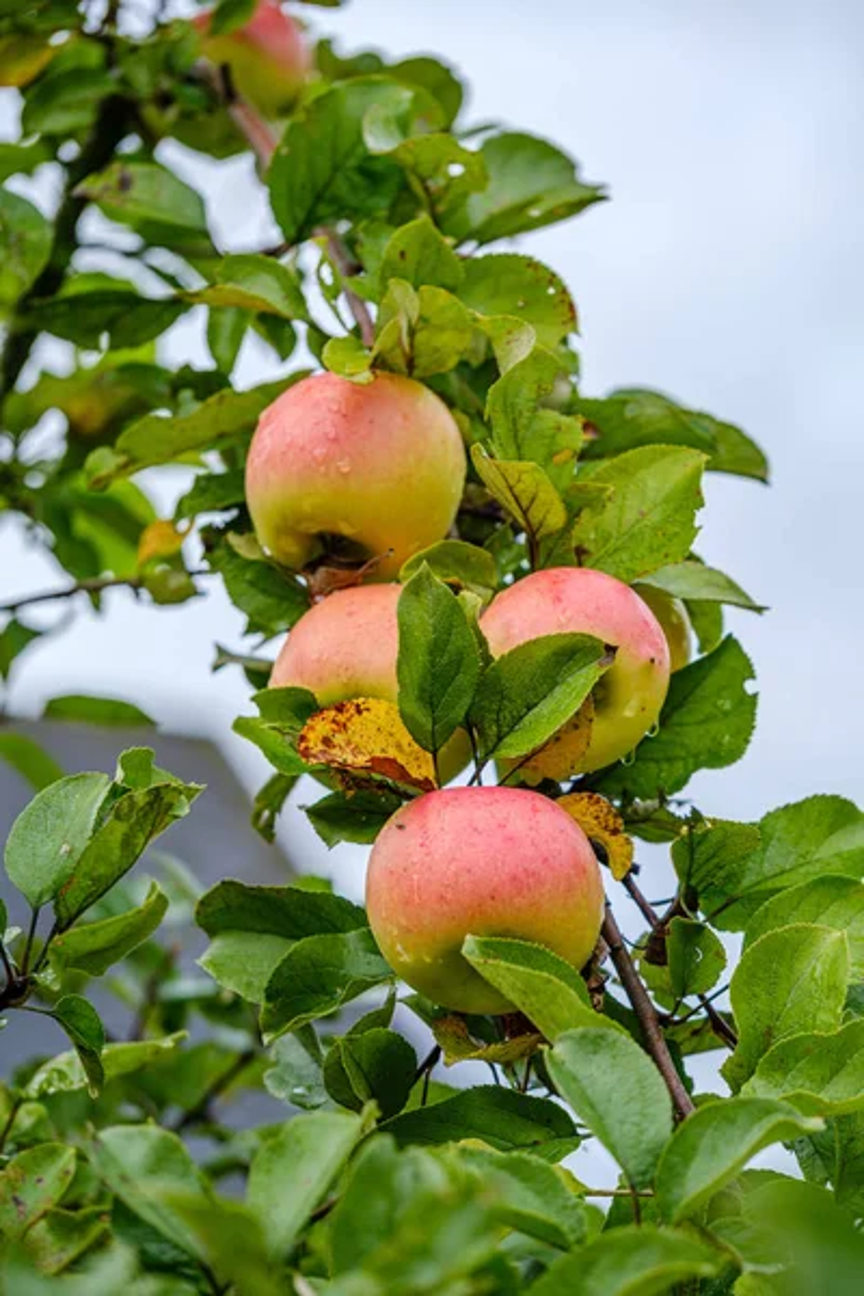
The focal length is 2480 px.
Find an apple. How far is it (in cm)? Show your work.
Position in the image: (480, 888)
Opposite edges: (370, 919), (592, 854)
Size in the image = √((592 - 370)² + (919 - 854)²) = 231 px
True size ≈ 6.8 cm
Distance = focal length · true size / size in the image = 2480 · 6.8 / 231 = 73.0 cm
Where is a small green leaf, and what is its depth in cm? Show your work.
Position in the image: (491, 1122)
Opposite edges: (387, 1122), (575, 1128)
Size in the image = √((575 - 387)² + (1128 - 1122)²) = 188 px
True size ≈ 5.6 cm
Distance = focal length · true size / size in the image = 2480 · 5.6 / 188 = 73.9 cm
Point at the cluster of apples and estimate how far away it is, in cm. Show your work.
Position in the image: (355, 646)
Opposite edges: (333, 374), (575, 966)
Size in the image = √((575 - 333)² + (966 - 374)²) = 640 px
True size ≈ 20.5 cm
Distance = focal length · true size / size in the image = 2480 · 20.5 / 640 = 79.4 cm
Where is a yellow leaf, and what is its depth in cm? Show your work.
Position in the image: (366, 744)
Opposite edges: (305, 724), (433, 770)
Size in the image = √((433 - 305)² + (770 - 724)²) = 136 px
True size ≈ 4.2 cm
Distance = focal length · true size / size in the image = 2480 · 4.2 / 136 = 76.6 cm
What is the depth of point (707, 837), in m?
0.80
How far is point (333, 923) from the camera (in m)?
0.84
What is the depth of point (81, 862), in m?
0.76
